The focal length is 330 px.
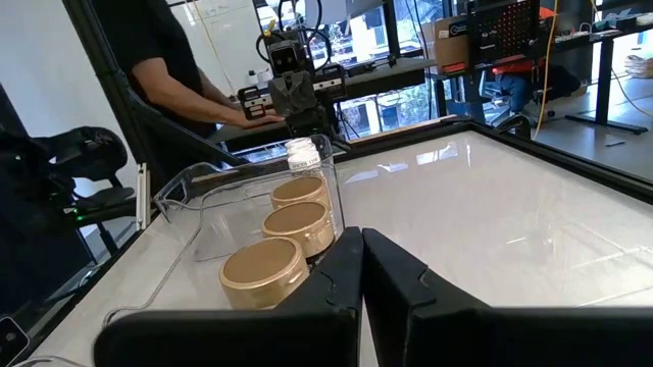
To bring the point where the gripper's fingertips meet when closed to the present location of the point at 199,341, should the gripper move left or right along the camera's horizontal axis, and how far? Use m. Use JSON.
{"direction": "left", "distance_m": 0.025}

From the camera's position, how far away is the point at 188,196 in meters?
0.750

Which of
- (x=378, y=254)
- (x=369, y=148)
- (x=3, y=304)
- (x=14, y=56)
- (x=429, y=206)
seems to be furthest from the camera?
(x=14, y=56)

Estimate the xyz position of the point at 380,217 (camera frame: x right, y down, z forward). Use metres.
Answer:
(0.070, 0.046, 0.473)

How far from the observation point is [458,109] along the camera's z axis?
7.496 ft

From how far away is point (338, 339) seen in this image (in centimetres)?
3.5

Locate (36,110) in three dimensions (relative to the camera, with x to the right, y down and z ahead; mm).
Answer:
(-1770, -449, 1967)

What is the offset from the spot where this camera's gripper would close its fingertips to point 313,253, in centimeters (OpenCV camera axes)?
(-2.5, 3.9, 17.2)

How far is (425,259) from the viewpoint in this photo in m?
0.365

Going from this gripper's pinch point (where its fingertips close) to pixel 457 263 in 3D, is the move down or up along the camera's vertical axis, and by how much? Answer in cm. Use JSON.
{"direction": "down", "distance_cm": 6.4}

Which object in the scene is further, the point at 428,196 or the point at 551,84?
the point at 551,84

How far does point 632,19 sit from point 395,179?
2349 mm

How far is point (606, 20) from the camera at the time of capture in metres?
2.021

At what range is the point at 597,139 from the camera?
2104mm

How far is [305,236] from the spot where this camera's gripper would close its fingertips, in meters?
0.170

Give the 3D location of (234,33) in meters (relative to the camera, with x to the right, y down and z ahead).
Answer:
(-0.864, -1.361, 2.942)

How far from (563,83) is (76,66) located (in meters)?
3.463

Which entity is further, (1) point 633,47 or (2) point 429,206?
(1) point 633,47

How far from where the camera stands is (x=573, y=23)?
2.117 metres

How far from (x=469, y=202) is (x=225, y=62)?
9.949 ft

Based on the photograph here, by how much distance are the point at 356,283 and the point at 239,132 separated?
1138 mm

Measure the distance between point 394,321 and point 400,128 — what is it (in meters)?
0.822

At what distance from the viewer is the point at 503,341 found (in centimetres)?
3.5

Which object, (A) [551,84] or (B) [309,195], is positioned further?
(A) [551,84]

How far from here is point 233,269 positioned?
24.0 centimetres

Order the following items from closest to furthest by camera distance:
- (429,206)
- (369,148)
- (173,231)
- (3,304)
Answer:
(429,206) < (173,231) < (369,148) < (3,304)

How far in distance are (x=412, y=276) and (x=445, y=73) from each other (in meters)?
2.137
